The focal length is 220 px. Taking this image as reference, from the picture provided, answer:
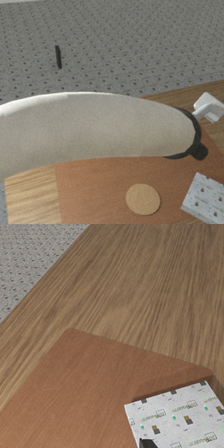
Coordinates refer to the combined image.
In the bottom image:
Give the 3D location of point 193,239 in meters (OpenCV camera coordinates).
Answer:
(0.262, -0.316, 0.753)

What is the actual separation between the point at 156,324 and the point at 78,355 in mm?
190

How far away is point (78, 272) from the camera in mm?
719

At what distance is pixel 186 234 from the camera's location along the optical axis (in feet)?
2.565

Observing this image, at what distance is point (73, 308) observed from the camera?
59.9 centimetres

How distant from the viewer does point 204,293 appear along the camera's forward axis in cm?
56.8

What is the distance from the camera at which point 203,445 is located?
1.048 ft

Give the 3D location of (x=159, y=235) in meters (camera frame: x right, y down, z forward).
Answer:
(0.165, -0.355, 0.804)

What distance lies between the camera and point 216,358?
1.450 ft

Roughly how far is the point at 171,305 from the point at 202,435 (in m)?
0.314

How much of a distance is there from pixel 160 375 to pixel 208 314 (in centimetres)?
19.5

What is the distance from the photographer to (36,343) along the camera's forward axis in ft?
1.731

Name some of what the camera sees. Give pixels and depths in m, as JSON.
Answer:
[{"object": "box", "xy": [185, 420], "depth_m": 0.345}]

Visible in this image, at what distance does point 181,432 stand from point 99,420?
5.17 inches

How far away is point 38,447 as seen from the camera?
36.3cm
